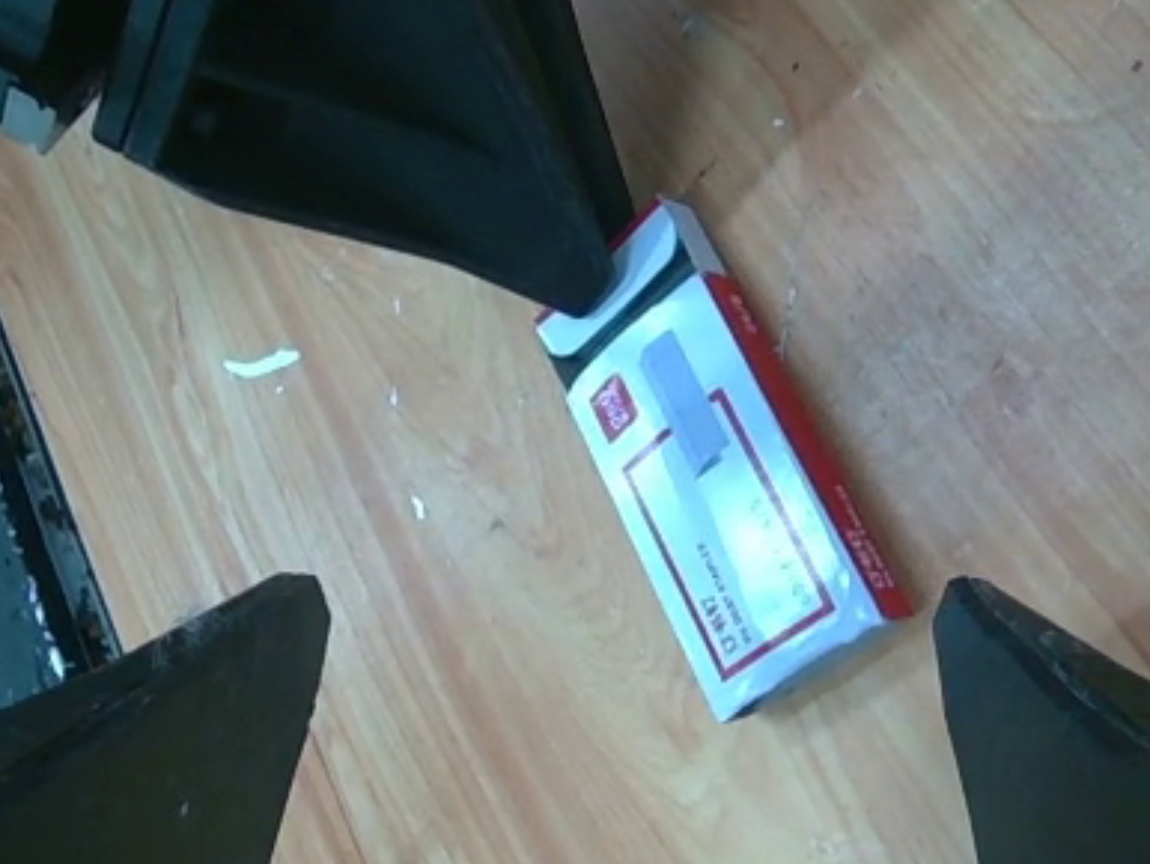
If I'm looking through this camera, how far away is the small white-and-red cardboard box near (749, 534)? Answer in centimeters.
19.4 cm

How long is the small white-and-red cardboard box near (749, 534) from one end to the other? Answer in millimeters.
77 mm

